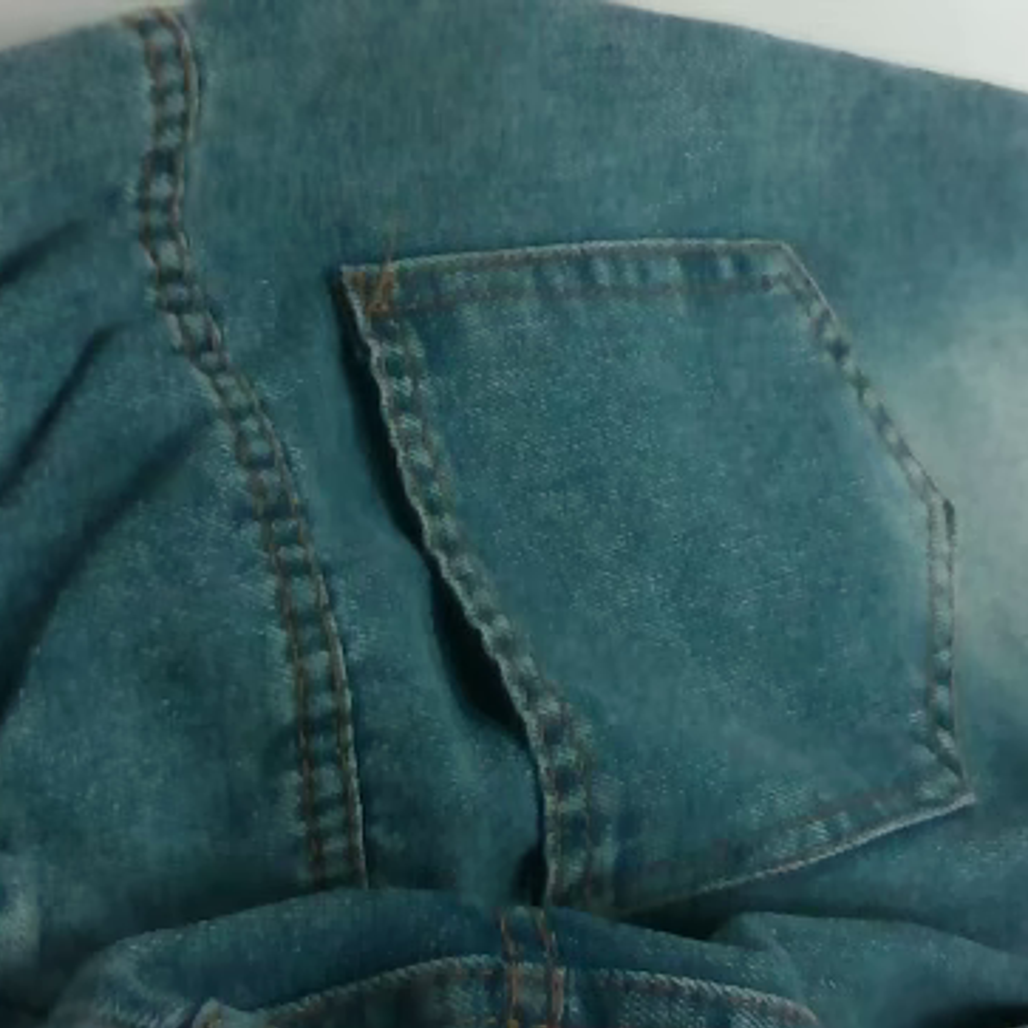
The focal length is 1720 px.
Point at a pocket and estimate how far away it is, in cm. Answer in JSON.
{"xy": [683, 522], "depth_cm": 30.6}
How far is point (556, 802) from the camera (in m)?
0.27
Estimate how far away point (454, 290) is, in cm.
28.8
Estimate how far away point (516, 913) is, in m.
0.25
